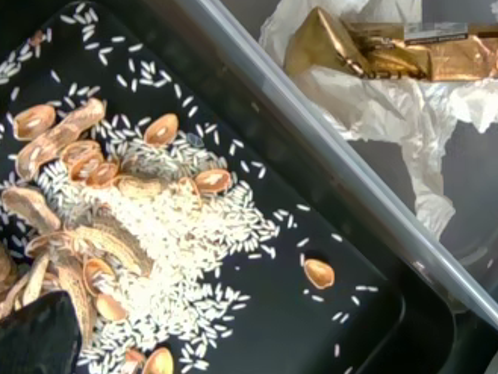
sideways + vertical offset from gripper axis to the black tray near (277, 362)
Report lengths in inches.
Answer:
Left: 0.9 inches and down: 6.2 inches.
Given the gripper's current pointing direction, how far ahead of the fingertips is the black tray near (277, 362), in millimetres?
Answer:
Approximately 120 millimetres.
